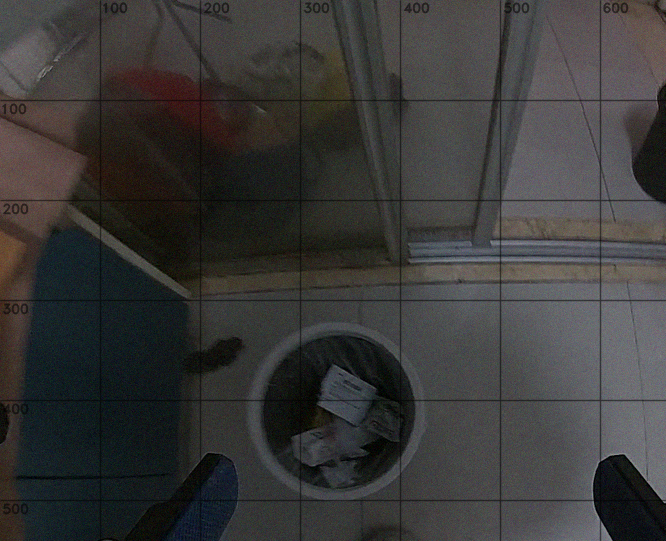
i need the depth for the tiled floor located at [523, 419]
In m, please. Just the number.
0.744
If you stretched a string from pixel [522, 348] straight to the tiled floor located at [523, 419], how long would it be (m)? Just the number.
0.145
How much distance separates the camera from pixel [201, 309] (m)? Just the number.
0.989
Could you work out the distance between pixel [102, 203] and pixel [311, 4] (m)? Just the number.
0.583
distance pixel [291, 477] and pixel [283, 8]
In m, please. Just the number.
0.575
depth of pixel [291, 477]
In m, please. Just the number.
0.551
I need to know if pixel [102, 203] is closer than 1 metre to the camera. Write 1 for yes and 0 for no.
1
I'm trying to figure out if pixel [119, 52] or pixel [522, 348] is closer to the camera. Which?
pixel [119, 52]
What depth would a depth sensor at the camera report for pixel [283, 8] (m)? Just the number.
0.388
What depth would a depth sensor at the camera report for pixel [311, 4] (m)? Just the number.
0.381
